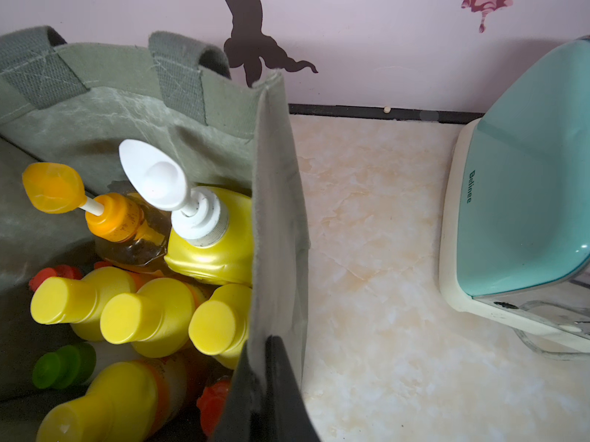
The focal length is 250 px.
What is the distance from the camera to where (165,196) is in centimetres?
11.7

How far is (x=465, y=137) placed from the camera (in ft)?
1.357

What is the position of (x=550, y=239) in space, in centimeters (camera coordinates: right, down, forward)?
(20.3, 1.3, 22.8)

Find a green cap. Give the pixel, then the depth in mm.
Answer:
(62, 365), 183 mm

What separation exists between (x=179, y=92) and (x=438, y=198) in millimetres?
401

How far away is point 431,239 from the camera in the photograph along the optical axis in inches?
15.51

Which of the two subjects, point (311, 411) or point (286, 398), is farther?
point (311, 411)

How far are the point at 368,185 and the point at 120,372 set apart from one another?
1.272 feet

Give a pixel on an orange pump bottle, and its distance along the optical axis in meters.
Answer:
(122, 221), 0.182 meters

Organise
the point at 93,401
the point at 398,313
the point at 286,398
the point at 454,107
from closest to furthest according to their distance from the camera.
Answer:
the point at 286,398 → the point at 93,401 → the point at 398,313 → the point at 454,107

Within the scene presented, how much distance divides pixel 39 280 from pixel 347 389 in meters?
0.353

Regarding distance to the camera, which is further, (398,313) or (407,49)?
(407,49)

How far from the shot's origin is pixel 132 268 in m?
0.209

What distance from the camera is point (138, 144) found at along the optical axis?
0.415 feet

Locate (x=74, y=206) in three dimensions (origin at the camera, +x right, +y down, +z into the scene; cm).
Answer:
(-14.7, -0.9, 14.8)

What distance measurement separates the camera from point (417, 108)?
492 millimetres

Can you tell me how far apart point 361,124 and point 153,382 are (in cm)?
45.5

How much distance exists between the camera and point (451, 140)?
0.444 metres

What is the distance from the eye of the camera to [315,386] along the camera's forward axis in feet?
1.109

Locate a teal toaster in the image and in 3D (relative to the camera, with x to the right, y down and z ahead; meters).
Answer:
(532,191), at (0.216, -0.026, 0.258)
